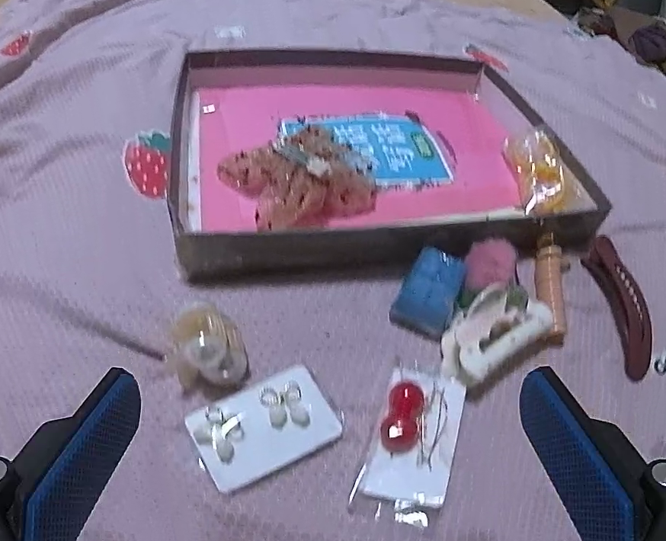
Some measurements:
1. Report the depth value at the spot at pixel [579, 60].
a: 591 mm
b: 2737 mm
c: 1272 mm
a
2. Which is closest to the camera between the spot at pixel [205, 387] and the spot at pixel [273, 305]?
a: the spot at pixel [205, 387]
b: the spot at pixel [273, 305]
a
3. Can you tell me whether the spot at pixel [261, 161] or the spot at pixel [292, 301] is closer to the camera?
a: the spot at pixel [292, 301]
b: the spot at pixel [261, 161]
a
